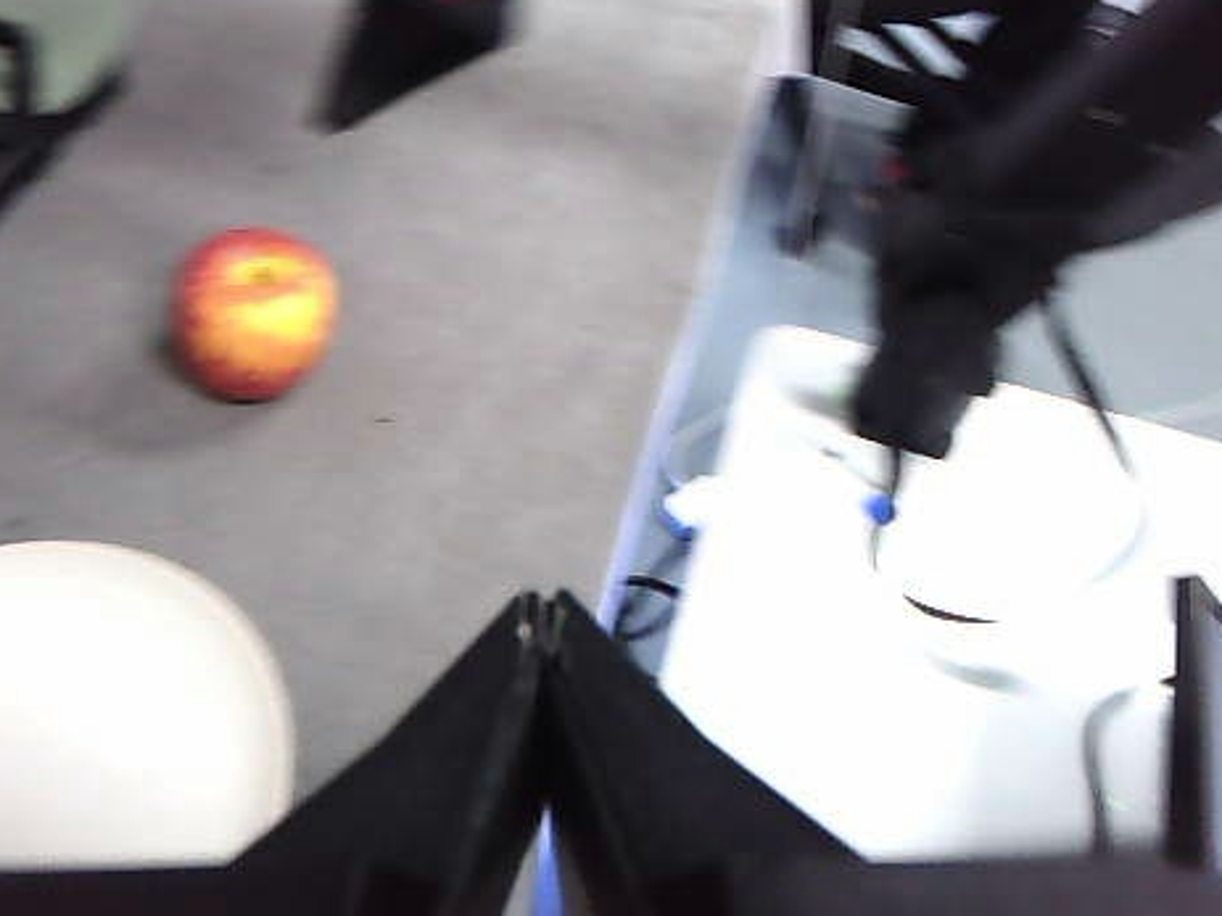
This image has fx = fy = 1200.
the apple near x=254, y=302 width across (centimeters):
7.2
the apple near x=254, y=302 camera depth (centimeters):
53.6
